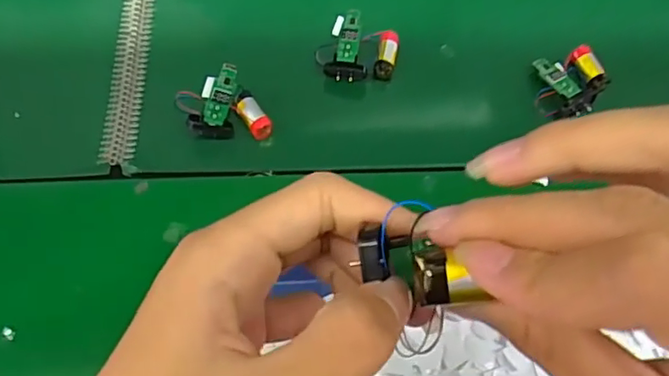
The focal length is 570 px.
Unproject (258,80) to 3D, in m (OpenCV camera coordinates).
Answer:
(-0.061, -0.086, 0.457)

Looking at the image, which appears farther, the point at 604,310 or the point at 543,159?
the point at 543,159

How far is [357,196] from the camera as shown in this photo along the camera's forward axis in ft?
0.574

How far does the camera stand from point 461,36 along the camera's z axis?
0.470 m

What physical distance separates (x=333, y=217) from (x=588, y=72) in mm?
345

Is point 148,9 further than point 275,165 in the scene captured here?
Yes

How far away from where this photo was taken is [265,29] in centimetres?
47.8

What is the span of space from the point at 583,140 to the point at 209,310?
4.16 inches

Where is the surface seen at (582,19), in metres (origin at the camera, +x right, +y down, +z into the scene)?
(0.210, -0.142, 0.481)

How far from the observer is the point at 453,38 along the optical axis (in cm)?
46.8

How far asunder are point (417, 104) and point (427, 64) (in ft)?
0.118

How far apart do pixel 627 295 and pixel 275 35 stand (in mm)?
410

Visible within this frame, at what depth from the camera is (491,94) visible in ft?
1.455

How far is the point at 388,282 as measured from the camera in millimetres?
159

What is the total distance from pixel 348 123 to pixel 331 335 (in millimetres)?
325

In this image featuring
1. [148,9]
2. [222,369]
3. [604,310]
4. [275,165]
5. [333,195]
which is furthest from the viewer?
[148,9]

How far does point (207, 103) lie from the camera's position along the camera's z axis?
402 mm

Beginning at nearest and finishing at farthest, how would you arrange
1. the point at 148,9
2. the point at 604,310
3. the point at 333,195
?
1. the point at 604,310
2. the point at 333,195
3. the point at 148,9

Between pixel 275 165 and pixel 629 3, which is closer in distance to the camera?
pixel 275 165

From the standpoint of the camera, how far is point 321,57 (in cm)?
45.2

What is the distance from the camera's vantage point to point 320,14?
0.482m

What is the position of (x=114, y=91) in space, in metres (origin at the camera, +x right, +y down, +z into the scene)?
(-0.171, -0.075, 0.444)

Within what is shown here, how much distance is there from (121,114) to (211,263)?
319 millimetres
